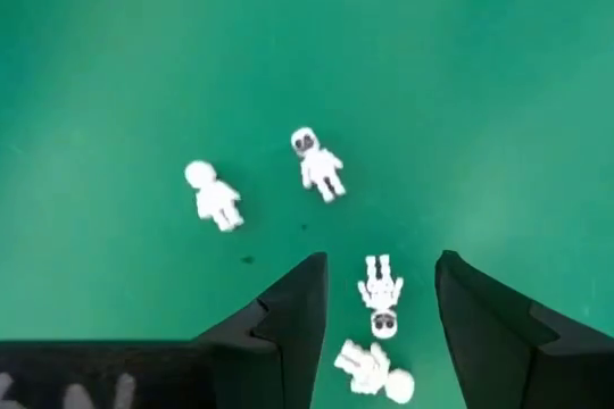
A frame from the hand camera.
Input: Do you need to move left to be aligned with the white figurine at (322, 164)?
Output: Yes.
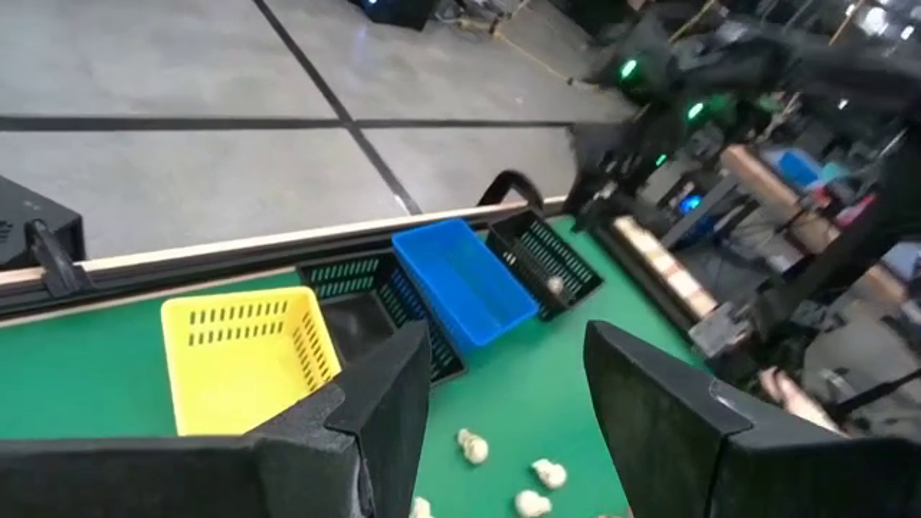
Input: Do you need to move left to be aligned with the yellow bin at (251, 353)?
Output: Yes.
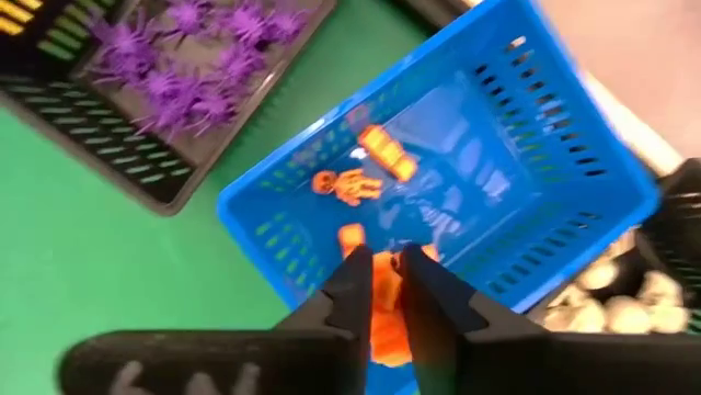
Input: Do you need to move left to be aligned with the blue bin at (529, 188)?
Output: No.
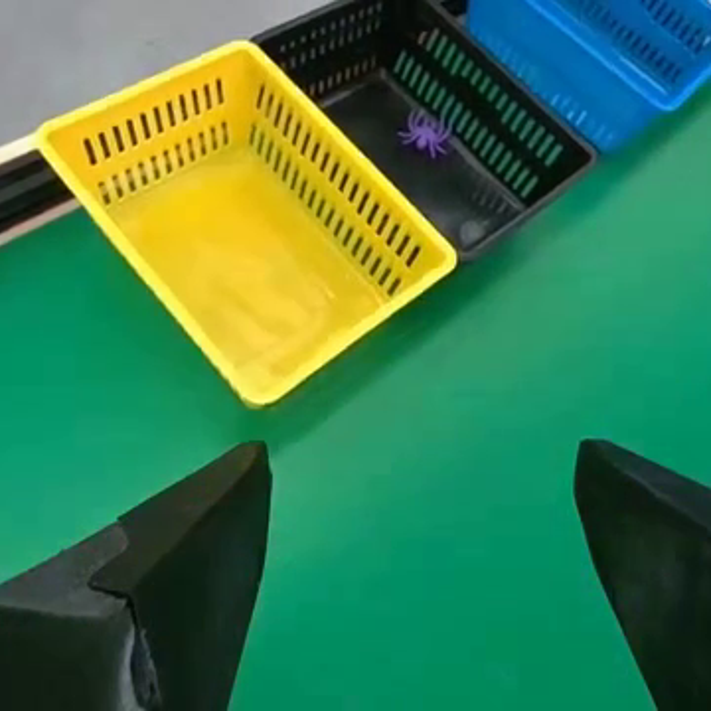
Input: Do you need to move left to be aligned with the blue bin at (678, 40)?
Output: No.
